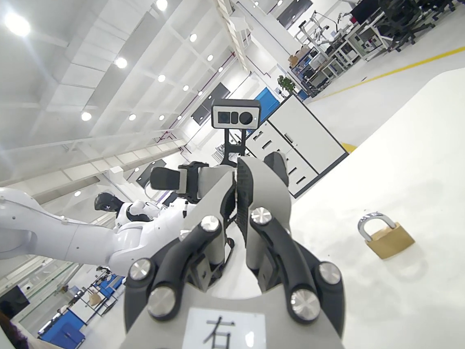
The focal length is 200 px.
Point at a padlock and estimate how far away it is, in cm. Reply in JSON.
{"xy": [387, 237], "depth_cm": 21.8}
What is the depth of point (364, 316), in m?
0.196
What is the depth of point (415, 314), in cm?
15.9
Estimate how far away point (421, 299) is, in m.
0.164
